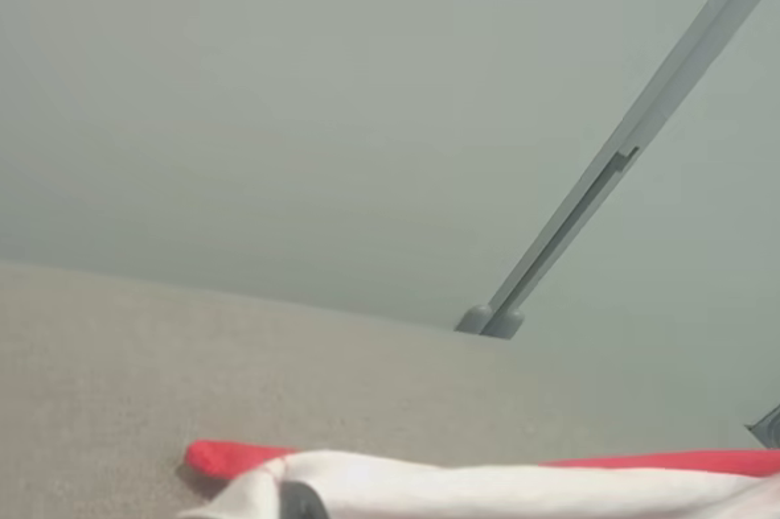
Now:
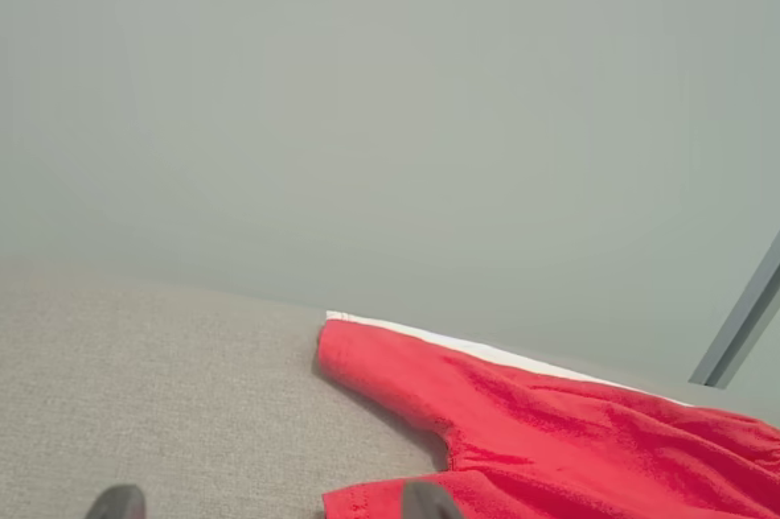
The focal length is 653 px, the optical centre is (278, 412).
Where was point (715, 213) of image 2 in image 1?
[542, 138]
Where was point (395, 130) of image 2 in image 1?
[222, 22]
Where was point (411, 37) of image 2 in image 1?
out of view
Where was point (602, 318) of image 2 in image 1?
[424, 238]
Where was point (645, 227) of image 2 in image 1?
[476, 150]
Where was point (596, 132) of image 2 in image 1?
[443, 45]
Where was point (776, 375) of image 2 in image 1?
[566, 288]
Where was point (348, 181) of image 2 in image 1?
[163, 81]
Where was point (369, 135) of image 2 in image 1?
[189, 26]
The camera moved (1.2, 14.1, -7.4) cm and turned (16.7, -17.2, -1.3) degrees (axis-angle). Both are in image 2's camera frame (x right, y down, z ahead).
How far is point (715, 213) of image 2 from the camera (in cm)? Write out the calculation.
Same point in image 1: (542, 138)
Lens distortion: too large to triangulate
Depth: about 76.7 cm
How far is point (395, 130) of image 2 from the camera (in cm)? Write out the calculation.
Same point in image 1: (222, 22)
Lens distortion: small
Without the rotation = (222, 22) rotated by (-16.7, 17.2, 1.3) degrees = (423, 244)
Disparity in y = 244 - 130 = 114 px
Pixels from centre = 244 - 412 = -168 px
Depth = (focal length * move down - pixels from centre * move ahead) / disparity = (653 * 14.1 - (-168) * (-7.4)) / 114 = (9207.3 - 1243.2) / 114 = 7964.1 / 114 = 69.9 cm
